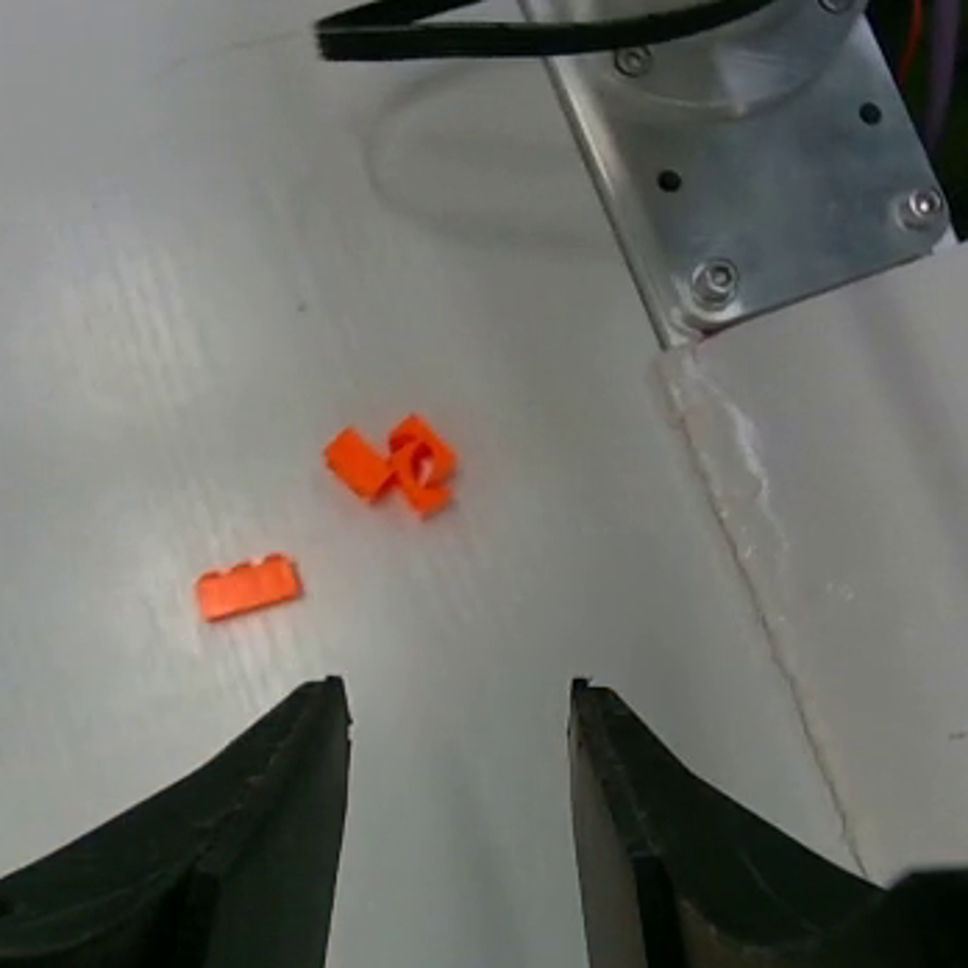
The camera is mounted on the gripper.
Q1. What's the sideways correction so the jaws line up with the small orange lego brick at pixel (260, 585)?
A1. Best guess: 0.052 metres to the left.

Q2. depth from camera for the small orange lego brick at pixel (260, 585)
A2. It's 0.269 metres away.

